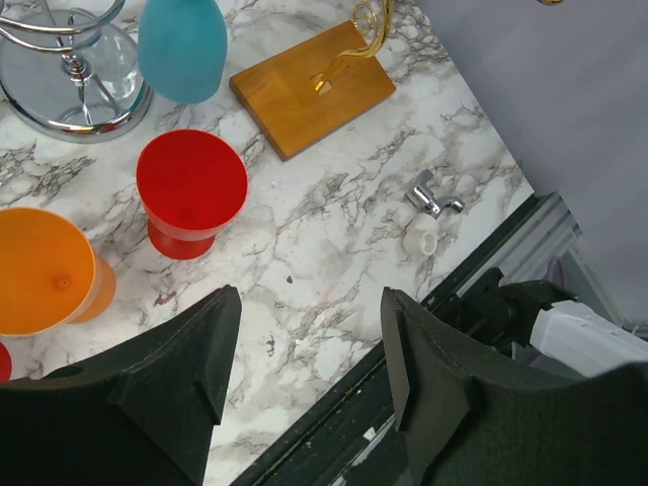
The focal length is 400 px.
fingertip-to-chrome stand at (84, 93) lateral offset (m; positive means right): -0.256
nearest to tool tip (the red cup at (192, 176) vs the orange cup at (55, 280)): red cup
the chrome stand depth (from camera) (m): 0.425
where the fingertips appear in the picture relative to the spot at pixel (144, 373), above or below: above
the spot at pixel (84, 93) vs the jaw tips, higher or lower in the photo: higher
